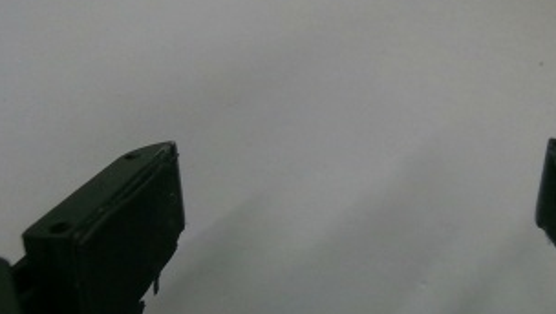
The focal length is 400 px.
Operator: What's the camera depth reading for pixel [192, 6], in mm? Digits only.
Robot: 179
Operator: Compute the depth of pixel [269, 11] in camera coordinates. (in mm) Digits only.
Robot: 176
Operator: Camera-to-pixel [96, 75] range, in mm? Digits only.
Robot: 159
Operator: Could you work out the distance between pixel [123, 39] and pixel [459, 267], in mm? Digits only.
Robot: 154
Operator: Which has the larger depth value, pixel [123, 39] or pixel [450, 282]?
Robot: pixel [123, 39]
